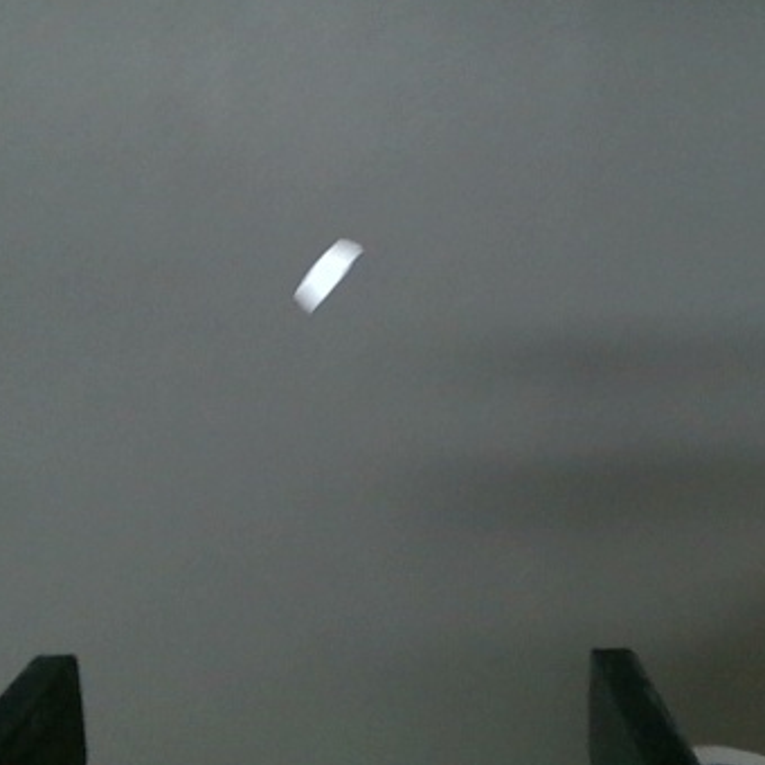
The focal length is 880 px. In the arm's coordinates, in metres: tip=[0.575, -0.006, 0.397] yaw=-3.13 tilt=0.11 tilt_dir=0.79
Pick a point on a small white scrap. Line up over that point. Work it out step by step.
Small white scrap: pixel (325, 273)
Where the gripper would land: (417, 311)
Gap right in the picture: about -0.058 m
Gap up in the picture: about 0.025 m
Picture right, in the arm's axes = (cos(yaw), sin(yaw)) = (cos(-3.13), sin(-3.13)) = (-1.000, -0.012)
Picture up, in the arm's axes = (-sin(yaw), cos(yaw)) = (0.012, -1.000)
Move = gap right * picture right + gap up * picture up = -0.058 * (-1.000, -0.012) + 0.025 * (0.012, -1.000) = (0.058, -0.024) m
Target = tip + move = (0.575, -0.006) + (0.058, -0.024) = (0.633, -0.030) m
Length of the move = sqrt(0.058^2 + (-0.024)^2) = 0.063 m
Lined up before the move (within 0.02 m)? 0.063 >= 0.02, so no
